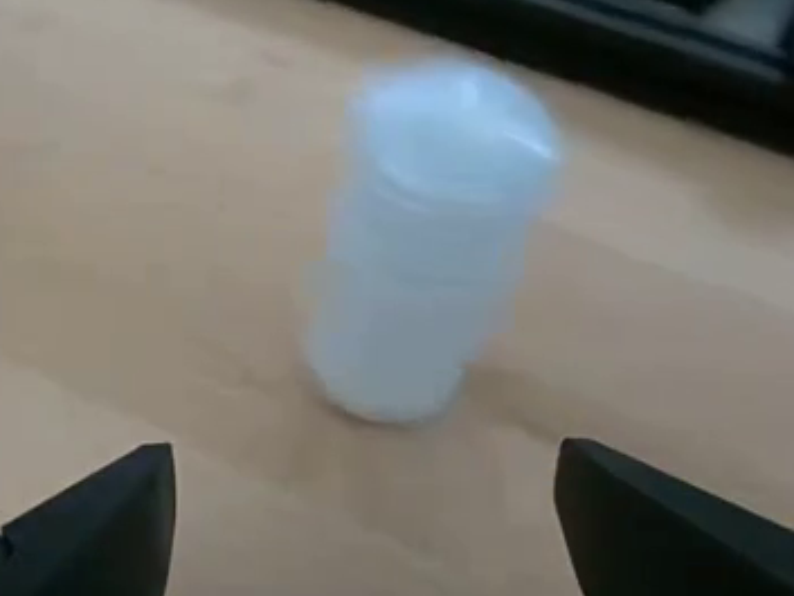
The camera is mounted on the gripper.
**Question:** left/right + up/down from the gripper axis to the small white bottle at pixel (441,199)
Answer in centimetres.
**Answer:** right by 1, up by 4

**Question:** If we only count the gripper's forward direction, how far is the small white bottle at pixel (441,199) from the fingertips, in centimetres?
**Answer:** 1

